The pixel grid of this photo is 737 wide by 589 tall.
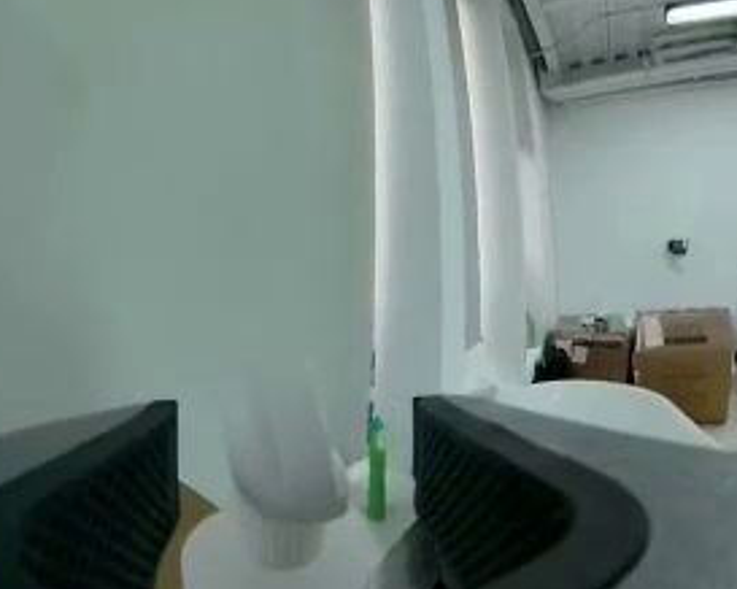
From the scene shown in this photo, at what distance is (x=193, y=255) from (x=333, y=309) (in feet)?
1.413

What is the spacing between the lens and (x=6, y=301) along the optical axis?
36.6 centimetres

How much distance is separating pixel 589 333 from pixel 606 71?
2330mm

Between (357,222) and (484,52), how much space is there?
1.445 meters

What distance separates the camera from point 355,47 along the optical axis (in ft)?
3.250

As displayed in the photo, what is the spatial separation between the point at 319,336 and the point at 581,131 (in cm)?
352.0

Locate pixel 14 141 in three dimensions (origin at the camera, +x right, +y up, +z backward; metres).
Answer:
(-0.411, 0.163, -0.343)

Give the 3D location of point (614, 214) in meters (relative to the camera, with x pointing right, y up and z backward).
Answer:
(2.180, 0.622, -3.347)

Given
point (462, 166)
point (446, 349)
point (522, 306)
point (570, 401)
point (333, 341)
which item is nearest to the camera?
point (333, 341)

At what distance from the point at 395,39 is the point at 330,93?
0.341m

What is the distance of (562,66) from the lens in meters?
3.267

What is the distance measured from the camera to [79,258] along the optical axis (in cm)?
44.1

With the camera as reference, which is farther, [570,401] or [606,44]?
[606,44]

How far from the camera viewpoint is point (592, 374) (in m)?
2.414

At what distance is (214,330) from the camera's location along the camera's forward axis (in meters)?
0.660

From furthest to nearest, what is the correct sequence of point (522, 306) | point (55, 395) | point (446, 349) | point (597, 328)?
point (597, 328)
point (522, 306)
point (446, 349)
point (55, 395)

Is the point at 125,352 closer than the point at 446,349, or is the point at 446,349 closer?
the point at 125,352

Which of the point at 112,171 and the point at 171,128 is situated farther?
the point at 171,128

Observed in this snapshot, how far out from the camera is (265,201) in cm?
74.0

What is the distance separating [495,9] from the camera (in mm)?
1781

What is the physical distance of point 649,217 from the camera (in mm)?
3226

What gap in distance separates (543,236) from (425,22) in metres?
2.064

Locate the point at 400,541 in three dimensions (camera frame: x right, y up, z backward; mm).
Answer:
(82, -554, -881)
